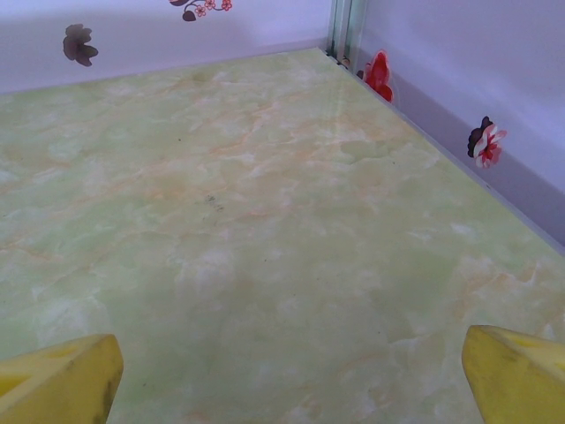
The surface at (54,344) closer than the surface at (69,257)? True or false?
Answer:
true
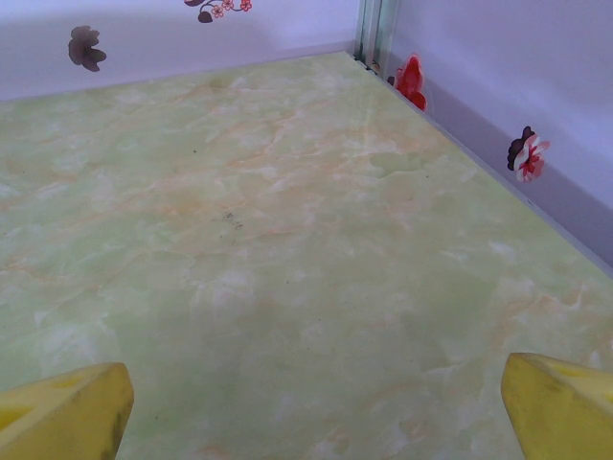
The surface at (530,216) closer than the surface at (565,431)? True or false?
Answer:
false
